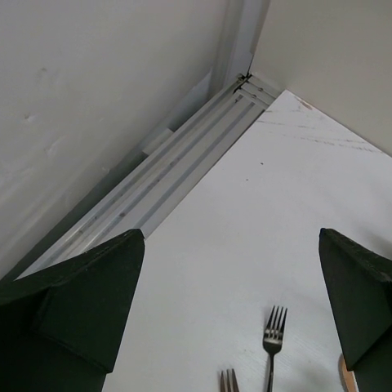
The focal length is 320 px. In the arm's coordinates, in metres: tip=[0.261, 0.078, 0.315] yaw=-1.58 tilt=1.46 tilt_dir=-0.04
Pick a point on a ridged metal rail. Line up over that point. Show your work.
Ridged metal rail: pixel (181, 175)
Spot straight below the gripper: (175, 340)
Gap right in the image ~ -0.015 m
Gap up in the image ~ 0.260 m
Image right, in the arm's axes = (cos(yaw), sin(yaw)) = (cos(-1.58), sin(-1.58)) = (-0.009, -1.000)
Image up, in the arm's axes = (-sin(yaw), cos(yaw)) = (1.000, -0.009)
Move = gap right * image right + gap up * image up = -0.015 * (-0.009, -1.000) + 0.260 * (1.000, -0.009) = (0.260, 0.013) m
Target = tip + move = (0.261, 0.078) + (0.260, 0.013) = (0.521, 0.091) m
Length of the move = sqrt(0.260**2 + 0.013**2) = 0.260 m
Lined up to begin with (within 0.02 m)? 0.260 >= 0.02, so no
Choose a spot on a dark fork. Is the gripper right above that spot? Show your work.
Dark fork: pixel (272, 343)
Spot straight below the gripper: (175, 340)
Gap right in the image ~ 0.127 m
Gap up in the image ~ 0.000 m
Image right, in the arm's axes = (cos(yaw), sin(yaw)) = (cos(-1.58), sin(-1.58)) = (-0.009, -1.000)
Image up, in the arm's axes = (-sin(yaw), cos(yaw)) = (1.000, -0.009)
Move = gap right * image right + gap up * image up = 0.127 * (-0.009, -1.000) + 0.000 * (1.000, -0.009) = (-0.001, -0.127) m
Target = tip + move = (0.261, 0.078) + (-0.001, -0.127) = (0.260, -0.049) m
Length of the move = sqrt((-0.001)**2 + (-0.127)**2) = 0.127 m
Lined up (within 0.02 m)? 0.127 >= 0.02, so no
